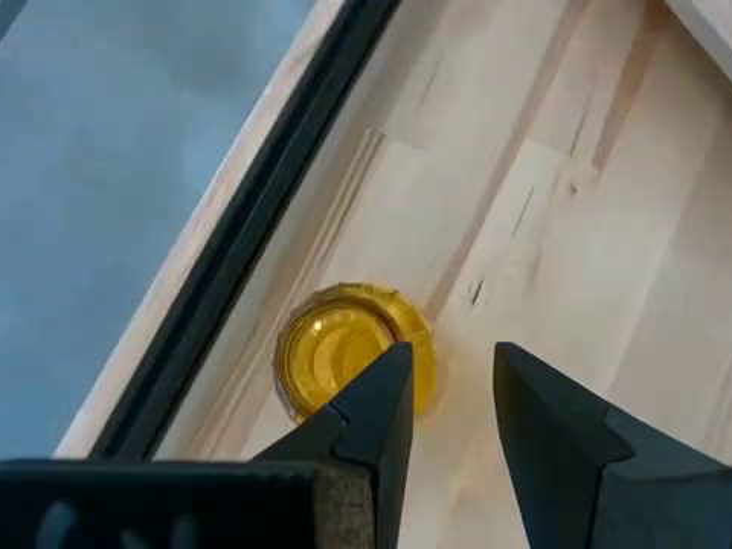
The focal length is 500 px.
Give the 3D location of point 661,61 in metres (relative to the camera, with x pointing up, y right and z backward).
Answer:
(0.114, 0.158, -0.249)

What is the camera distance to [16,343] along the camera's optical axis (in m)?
1.221

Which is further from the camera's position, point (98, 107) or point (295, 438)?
point (98, 107)

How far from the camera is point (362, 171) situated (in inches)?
10.28

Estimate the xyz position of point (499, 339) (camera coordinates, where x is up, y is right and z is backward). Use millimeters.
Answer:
(-32, 65, -235)

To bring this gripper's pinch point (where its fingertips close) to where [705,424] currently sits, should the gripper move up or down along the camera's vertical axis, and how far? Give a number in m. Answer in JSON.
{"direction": "down", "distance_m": 0.050}

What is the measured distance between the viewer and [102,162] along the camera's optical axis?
1.276 meters

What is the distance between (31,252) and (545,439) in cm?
144.4

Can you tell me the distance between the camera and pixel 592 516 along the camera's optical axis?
60 mm

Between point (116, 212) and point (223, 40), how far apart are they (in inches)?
19.97

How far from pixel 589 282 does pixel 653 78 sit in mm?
117

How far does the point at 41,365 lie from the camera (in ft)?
3.952

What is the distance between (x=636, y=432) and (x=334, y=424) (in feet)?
0.134

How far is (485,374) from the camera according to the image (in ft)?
0.765

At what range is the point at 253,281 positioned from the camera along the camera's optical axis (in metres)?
0.258

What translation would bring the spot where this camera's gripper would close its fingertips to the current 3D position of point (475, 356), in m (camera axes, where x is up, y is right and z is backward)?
(-0.020, 0.032, -0.127)

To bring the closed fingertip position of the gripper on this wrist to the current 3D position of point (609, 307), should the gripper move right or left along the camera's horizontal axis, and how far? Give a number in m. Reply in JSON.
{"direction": "right", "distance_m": 0.097}

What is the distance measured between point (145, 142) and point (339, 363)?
4.230 feet

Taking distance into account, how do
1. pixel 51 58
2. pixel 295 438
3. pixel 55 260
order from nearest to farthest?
1. pixel 295 438
2. pixel 55 260
3. pixel 51 58

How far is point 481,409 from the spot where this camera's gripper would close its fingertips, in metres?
0.135

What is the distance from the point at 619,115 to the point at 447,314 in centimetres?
13.9

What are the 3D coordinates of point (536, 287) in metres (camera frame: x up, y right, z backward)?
(-0.006, 0.084, -0.237)

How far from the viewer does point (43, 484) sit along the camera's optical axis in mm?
37

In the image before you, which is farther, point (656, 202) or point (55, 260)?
point (55, 260)

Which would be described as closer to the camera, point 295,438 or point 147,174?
point 295,438

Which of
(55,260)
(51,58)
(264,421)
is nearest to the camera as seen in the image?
(264,421)

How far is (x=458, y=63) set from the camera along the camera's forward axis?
0.870ft
